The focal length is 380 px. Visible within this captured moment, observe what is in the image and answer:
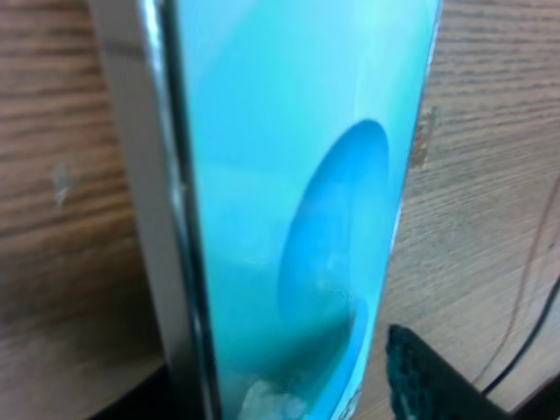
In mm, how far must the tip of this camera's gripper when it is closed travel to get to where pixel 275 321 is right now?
17

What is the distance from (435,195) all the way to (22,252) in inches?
4.21

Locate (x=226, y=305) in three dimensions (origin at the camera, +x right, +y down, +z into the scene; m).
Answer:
(-0.010, 0.018, 0.072)

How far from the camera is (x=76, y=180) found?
6.5 centimetres

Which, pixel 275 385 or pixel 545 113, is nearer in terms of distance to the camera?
pixel 275 385

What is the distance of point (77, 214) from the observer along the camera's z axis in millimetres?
68

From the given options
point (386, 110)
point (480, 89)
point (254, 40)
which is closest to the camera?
point (254, 40)

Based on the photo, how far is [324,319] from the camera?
9.5cm

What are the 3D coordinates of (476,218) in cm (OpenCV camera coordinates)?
(7.5, 0.3, 13.9)

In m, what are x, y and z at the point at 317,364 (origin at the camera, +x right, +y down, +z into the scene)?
(0.010, 0.042, 0.101)

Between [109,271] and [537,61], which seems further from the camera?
[537,61]

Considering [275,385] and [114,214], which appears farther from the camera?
[275,385]

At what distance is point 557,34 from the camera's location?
0.11m

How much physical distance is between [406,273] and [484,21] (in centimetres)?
8.1

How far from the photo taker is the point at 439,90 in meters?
0.10

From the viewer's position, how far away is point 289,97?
63 millimetres

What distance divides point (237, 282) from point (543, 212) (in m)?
0.17

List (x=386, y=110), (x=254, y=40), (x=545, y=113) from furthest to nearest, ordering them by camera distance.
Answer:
(x=545, y=113) → (x=386, y=110) → (x=254, y=40)

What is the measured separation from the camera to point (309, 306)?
0.09m

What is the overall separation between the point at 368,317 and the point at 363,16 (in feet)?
0.27

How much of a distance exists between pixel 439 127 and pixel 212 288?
0.250 feet

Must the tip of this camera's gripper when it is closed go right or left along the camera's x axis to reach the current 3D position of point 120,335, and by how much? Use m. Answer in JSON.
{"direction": "left", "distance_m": 0.042}

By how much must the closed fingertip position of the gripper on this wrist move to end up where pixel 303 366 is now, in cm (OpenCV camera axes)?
(-0.1, 0.6, 0.2)

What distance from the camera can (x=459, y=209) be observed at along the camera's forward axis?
129 mm

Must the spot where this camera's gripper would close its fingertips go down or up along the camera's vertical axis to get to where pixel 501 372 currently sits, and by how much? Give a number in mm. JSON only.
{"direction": "down", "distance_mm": 88}

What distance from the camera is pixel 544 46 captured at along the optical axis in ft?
0.36

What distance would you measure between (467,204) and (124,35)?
120 millimetres
